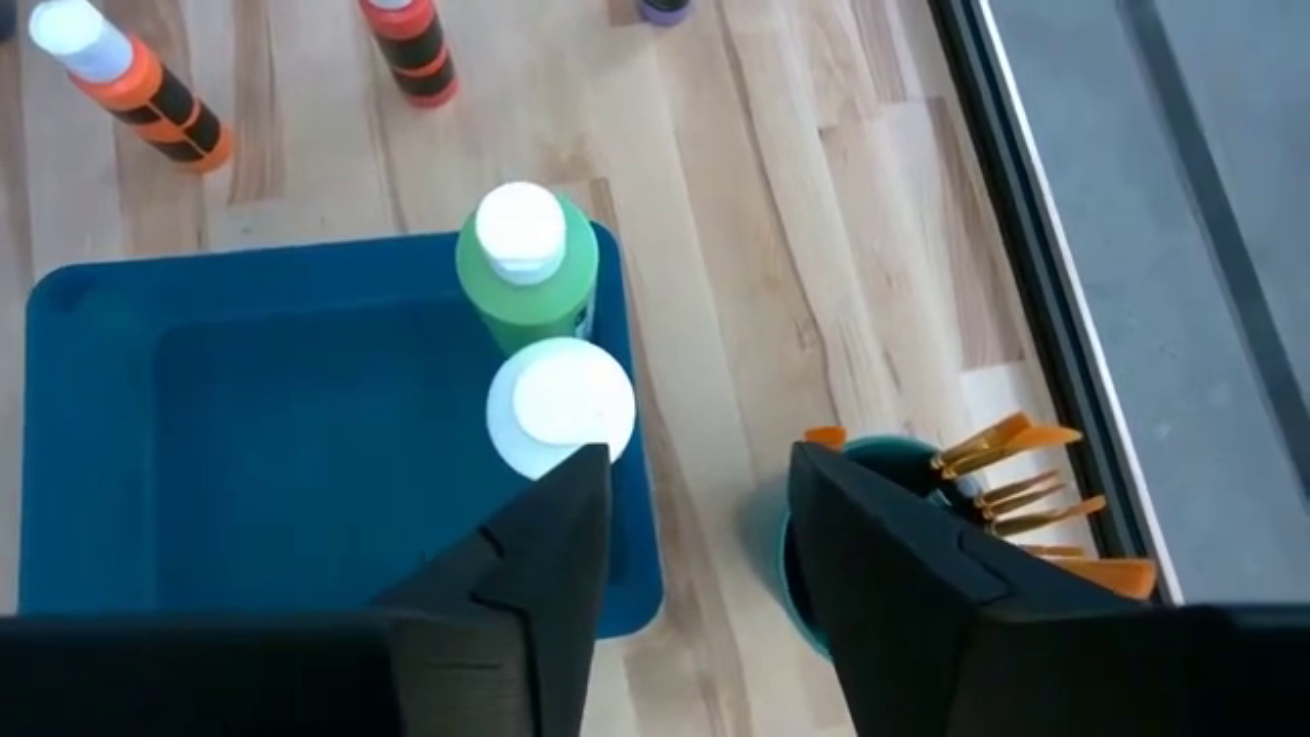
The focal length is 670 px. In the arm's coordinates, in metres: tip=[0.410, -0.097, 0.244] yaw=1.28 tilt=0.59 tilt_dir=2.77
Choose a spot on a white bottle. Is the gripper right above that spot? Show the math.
White bottle: at (561, 400)
Spot straight below the gripper: (653, 502)
Offset right in the image ≈ -0.033 m
Offset up in the image ≈ 0.027 m
Image right, in the arm's axes = (cos(yaw), sin(yaw)) = (cos(1.28), sin(1.28)) = (0.287, 0.958)
Image up, in the arm's axes = (-sin(yaw), cos(yaw)) = (-0.958, 0.287)
Move = offset right × image right + offset up × image up = -0.033 × (0.287, 0.958) + 0.027 × (-0.958, 0.287) = (-0.035, -0.024) m
New position = tip + move = (0.410, -0.097) + (-0.035, -0.024) = (0.375, -0.121) m
Distance to move = √((-0.035)² + (-0.024)²) = 0.042 m
Lined up (within 0.02 m)? 0.042 ≥ 0.02, so no
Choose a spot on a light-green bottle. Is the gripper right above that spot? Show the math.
Light-green bottle: at (525, 248)
Spot straight below the gripper: (653, 502)
Offset right in the image ≈ -0.045 m
Offset up in the image ≈ 0.073 m
Image right, in the arm's axes = (cos(yaw), sin(yaw)) = (cos(1.28), sin(1.28)) = (0.287, 0.958)
Image up, in the arm's axes = (-sin(yaw), cos(yaw)) = (-0.958, 0.287)
Move = offset right × image right + offset up × image up = -0.045 × (0.287, 0.958) + 0.073 × (-0.958, 0.287) = (-0.083, -0.022) m
New position = tip + move = (0.410, -0.097) + (-0.083, -0.022) = (0.327, -0.119) m
Distance to move = √((-0.083)² + (-0.022)²) = 0.086 m
Lined up (within 0.02 m)? 0.086 ≥ 0.02, so no
